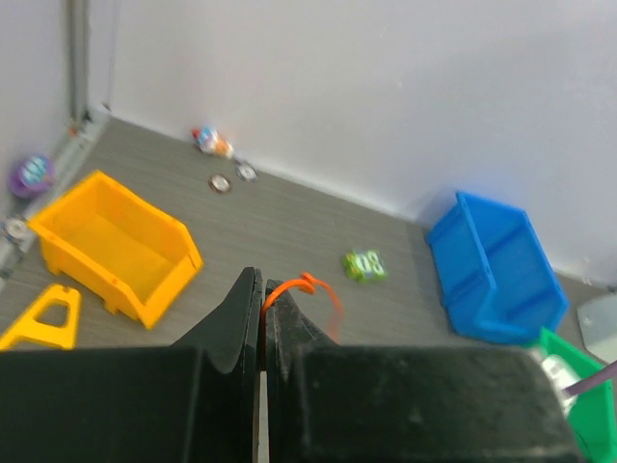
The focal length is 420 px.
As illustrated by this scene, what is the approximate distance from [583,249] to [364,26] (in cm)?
68.1

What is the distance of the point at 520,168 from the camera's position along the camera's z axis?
77.0cm

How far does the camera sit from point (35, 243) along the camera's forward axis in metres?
0.508

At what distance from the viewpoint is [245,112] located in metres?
0.702

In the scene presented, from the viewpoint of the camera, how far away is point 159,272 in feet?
1.817

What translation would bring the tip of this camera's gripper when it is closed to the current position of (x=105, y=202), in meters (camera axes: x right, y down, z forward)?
(-0.257, -0.058, 0.390)

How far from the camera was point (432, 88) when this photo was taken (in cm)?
66.2

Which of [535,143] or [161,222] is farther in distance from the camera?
[535,143]

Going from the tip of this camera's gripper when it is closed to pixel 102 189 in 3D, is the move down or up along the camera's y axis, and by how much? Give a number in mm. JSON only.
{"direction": "up", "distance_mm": 74}

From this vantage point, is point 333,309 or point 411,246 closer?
point 333,309

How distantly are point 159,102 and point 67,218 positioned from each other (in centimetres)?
28.7

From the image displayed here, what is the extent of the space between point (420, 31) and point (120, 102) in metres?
0.494

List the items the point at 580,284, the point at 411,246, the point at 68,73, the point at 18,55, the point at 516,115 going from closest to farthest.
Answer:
the point at 18,55 → the point at 68,73 → the point at 516,115 → the point at 411,246 → the point at 580,284

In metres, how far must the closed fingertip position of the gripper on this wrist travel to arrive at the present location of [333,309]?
0.505

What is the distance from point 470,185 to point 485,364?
32.50 inches

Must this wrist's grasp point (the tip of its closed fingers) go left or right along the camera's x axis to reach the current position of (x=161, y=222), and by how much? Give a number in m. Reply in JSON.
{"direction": "left", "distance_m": 0.173}

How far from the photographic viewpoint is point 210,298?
565 millimetres

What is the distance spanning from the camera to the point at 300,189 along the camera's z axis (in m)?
0.774

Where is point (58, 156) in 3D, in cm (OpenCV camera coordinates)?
(-40.2, -12.0, 63.3)

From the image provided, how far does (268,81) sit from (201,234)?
0.266m

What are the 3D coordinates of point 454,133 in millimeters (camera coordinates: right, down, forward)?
(243, -164, 721)

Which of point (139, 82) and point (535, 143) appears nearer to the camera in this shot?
point (139, 82)

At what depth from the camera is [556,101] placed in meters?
0.674

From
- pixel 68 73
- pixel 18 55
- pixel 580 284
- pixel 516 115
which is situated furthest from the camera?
pixel 580 284

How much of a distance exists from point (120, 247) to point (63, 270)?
0.082 m

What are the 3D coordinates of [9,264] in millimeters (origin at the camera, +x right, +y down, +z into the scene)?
(-377, 42, 489)

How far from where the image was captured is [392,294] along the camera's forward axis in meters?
0.707
